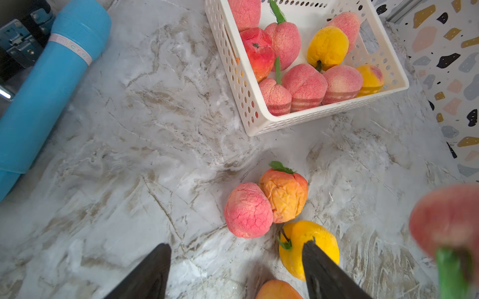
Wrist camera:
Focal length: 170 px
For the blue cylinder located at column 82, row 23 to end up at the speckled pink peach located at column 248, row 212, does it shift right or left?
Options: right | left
right
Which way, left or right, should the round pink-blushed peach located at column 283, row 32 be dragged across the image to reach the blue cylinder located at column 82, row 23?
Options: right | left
left
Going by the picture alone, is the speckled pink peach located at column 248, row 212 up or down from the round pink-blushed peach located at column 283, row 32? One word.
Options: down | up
down
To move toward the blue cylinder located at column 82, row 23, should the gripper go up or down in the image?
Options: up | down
up
